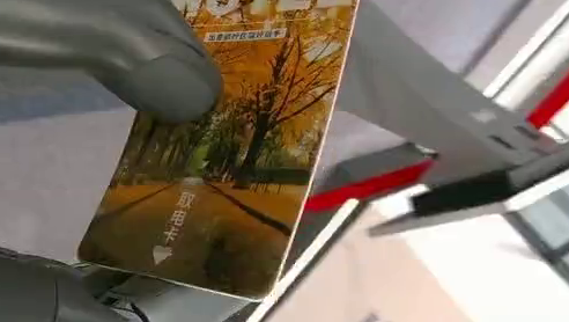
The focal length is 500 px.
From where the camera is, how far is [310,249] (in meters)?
3.67

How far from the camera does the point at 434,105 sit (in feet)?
3.58

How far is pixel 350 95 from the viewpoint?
1241mm

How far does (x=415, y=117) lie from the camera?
1126 millimetres

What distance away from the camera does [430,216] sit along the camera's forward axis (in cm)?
98.9

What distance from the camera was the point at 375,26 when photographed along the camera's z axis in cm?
129.8

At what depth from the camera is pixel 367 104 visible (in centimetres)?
121.2
